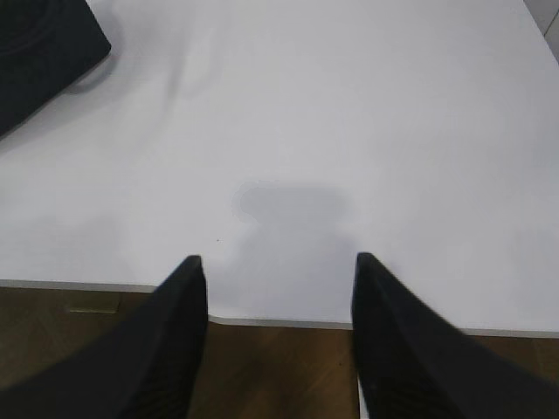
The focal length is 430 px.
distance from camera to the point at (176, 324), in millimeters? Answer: 89 mm
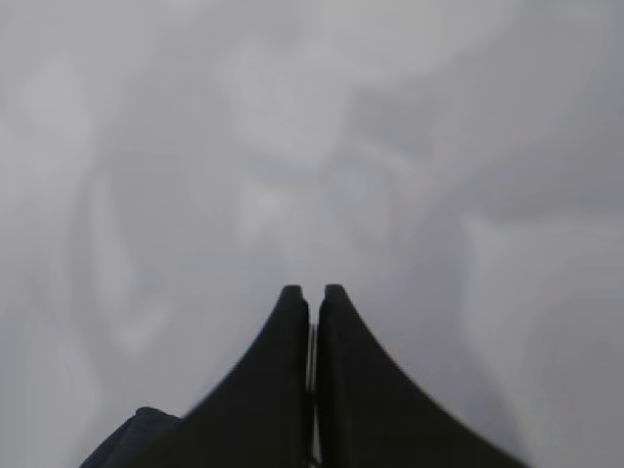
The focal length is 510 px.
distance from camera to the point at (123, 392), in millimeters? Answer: 254 mm
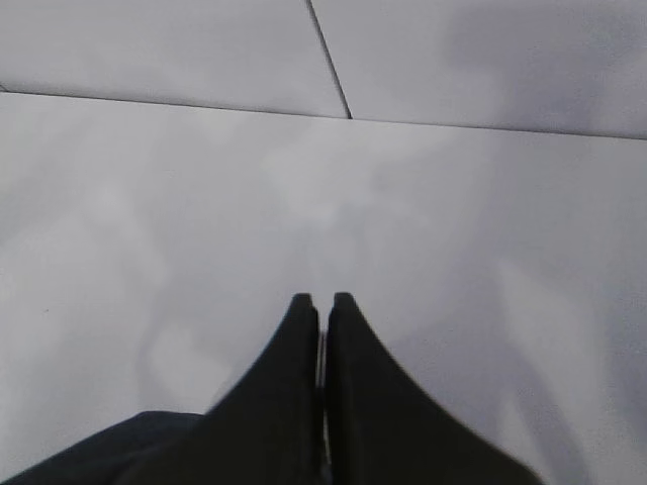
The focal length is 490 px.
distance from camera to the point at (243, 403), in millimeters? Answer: 75 mm
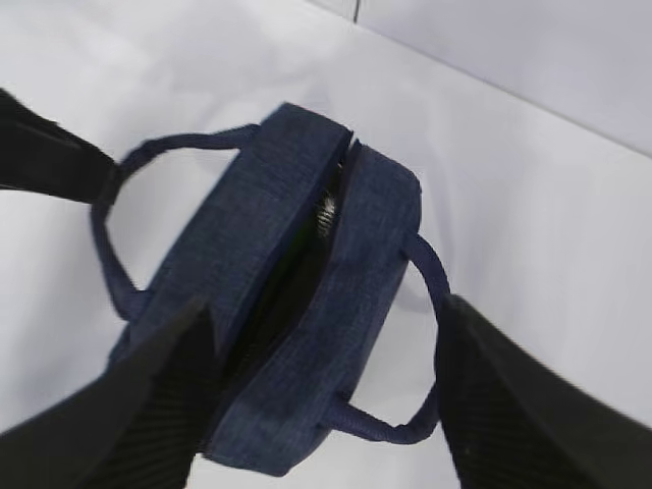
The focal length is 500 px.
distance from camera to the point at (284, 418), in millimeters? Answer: 271 mm
